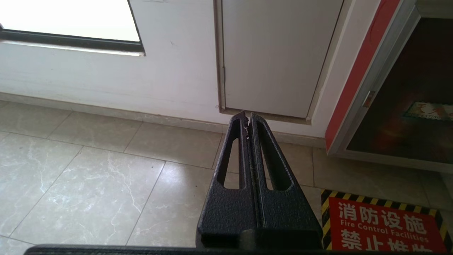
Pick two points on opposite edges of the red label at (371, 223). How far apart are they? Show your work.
Physical span ≈ 52.0 cm
Opposite edges: (330, 223), (436, 225)
Span in pixels = √((436 − 330)² + (225 − 223)²) = 106 px
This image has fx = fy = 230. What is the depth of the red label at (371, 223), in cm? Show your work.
Distance from the camera = focal length × physical span ÷ span in pixels = 230 × 52.0 ÷ 106 = 112.8 cm
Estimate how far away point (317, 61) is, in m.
1.109
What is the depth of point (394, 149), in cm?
112.6
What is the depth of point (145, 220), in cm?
117.1
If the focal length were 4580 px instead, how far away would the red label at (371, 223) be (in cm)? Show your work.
Distance from the camera = focal length × physical span ÷ span in pixels = 4580 × 52.0 ÷ 106 = 2246.8 cm
